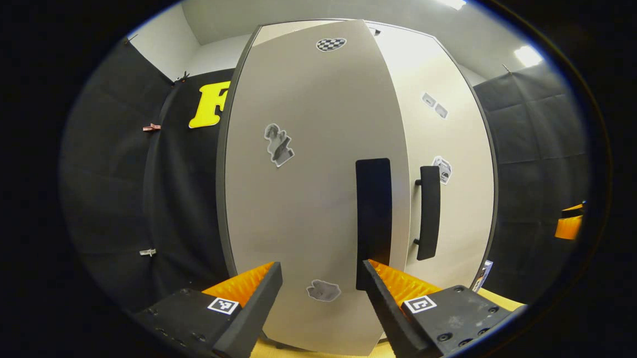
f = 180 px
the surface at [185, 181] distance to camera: 685mm
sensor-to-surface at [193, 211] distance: 687mm
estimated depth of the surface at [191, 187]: 694mm
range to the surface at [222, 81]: 750mm
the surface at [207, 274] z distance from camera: 667mm
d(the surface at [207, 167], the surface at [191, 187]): 141mm
